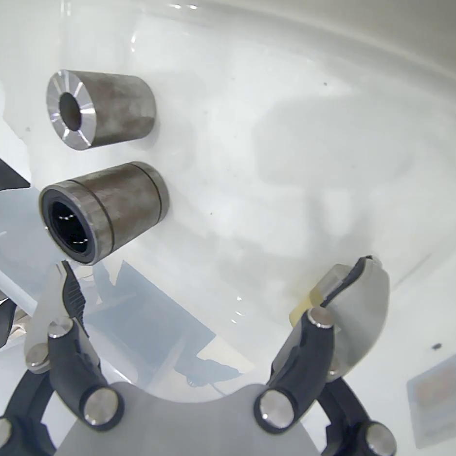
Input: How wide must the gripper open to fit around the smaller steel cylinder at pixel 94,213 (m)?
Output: The smaller steel cylinder at pixel 94,213: about 0.046 m.
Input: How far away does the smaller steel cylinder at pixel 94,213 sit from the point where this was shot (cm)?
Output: Looks like 12.6 cm.
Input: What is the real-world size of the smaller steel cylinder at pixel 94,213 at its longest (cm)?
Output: I'd guess 8.2 cm.
